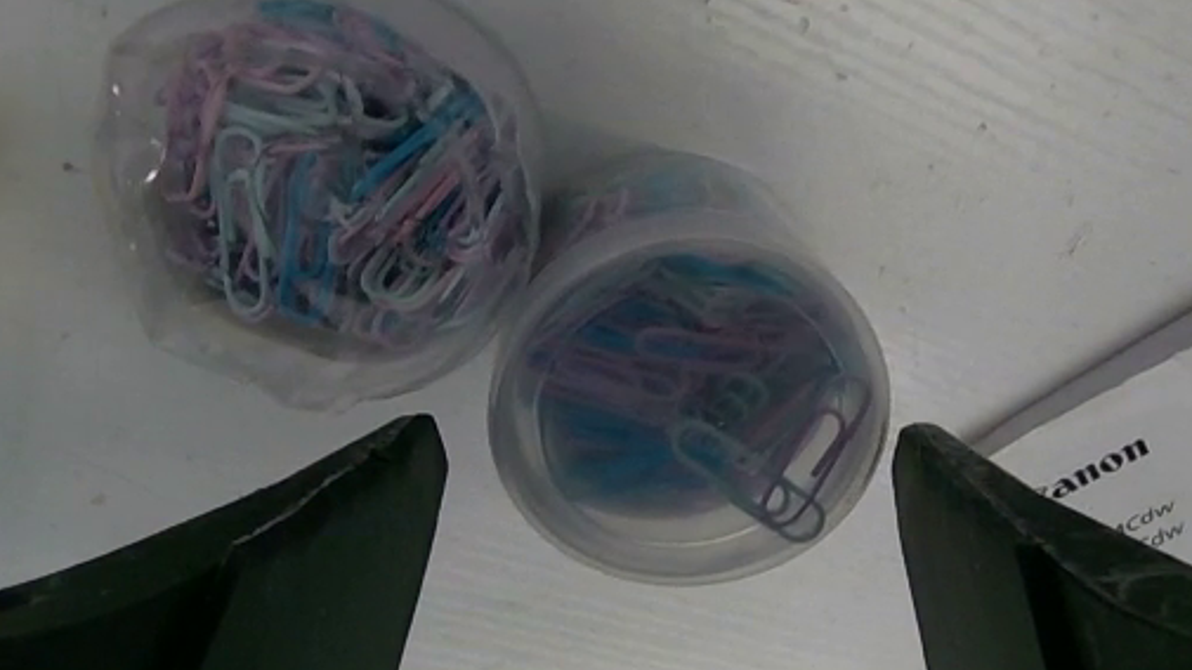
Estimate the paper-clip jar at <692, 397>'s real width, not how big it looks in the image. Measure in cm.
6.1 centimeters
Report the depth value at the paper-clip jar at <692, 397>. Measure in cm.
14.4 centimeters
